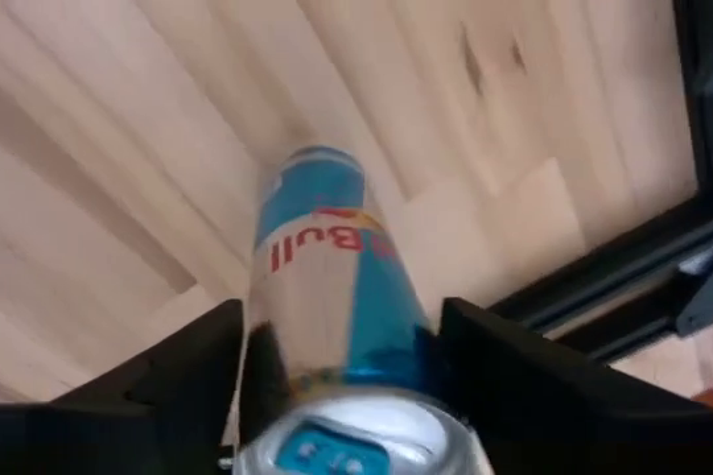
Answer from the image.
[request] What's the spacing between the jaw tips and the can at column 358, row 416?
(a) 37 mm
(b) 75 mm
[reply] (a) 37 mm
